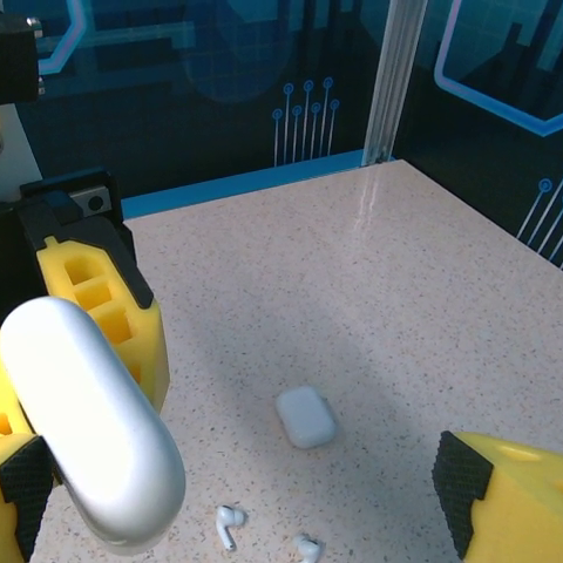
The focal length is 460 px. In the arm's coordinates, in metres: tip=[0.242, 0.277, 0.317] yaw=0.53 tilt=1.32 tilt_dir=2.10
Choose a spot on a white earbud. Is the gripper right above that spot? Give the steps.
White earbud: at (229, 516)
Going straight down, the gripper lands: below the picture
Gap right in the picture ≈ -0.005 m
Gap up in the picture ≈ 0.110 m
Picture right, in the arm's axes = (cos(yaw), sin(yaw)) = (cos(0.53), sin(0.53)) = (0.863, 0.506)
Picture up, in the arm's axes = (-sin(yaw), cos(yaw)) = (-0.506, 0.863)
Move = gap right · picture right + gap up · picture up = -0.005 · (0.863, 0.506) + 0.110 · (-0.506, 0.863) = (-0.060, 0.092) m
New position = tip + move = (0.242, 0.277) + (-0.060, 0.092) = (0.182, 0.369) m
Length of the move = √((-0.060)² + 0.092²) = 0.110 m
Lined up (within 0.02 m)? 0.110 ≥ 0.02, so no
